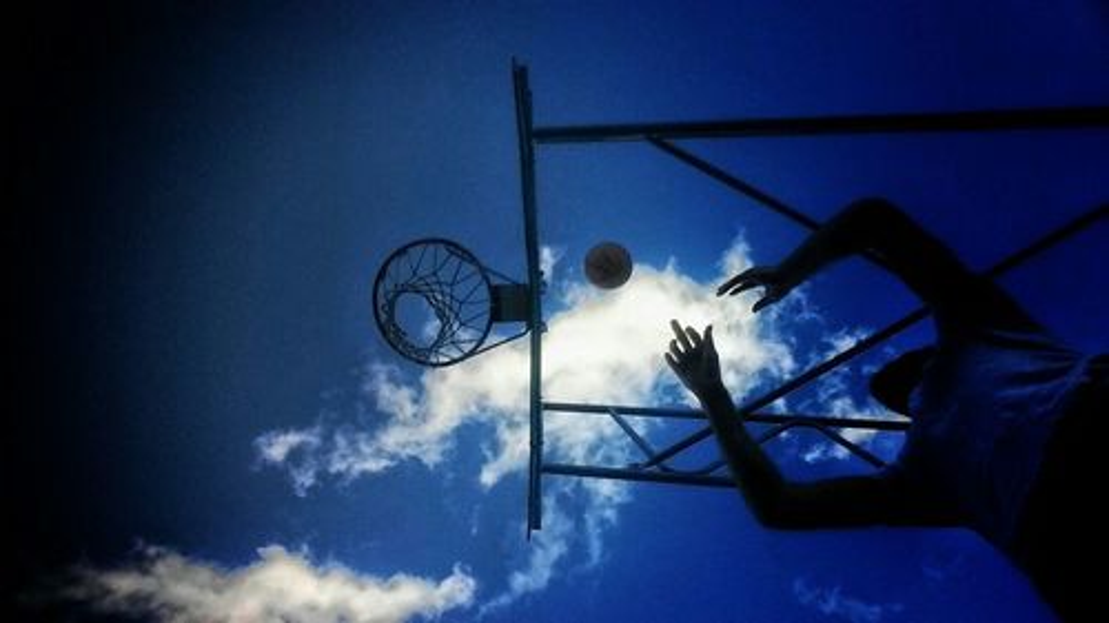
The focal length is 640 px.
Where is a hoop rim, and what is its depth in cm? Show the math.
Location: (466, 260)
Edge pixels: (420, 238), (444, 366)
Span in the image = √((444 − 420)² + (366 − 238)²) = 130 px
Physical span ≈ 49.6 cm
Depth = focal length × physical span ÷ span in the image = 640 × 49.6 ÷ 130 = 244.2 cm
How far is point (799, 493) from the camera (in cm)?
73.9
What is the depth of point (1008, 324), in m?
0.715
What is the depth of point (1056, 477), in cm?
60.3
